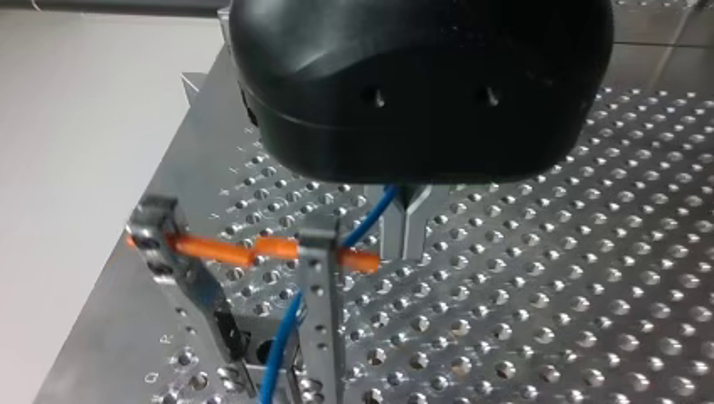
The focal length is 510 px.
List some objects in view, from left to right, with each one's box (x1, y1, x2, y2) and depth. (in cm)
- gray metal bracket: [126, 195, 256, 397]; 9.6 cm
- gray metal bracket: [180, 72, 207, 106]; 42.4 cm
- gray metal bracket: [298, 217, 345, 404]; 8.5 cm

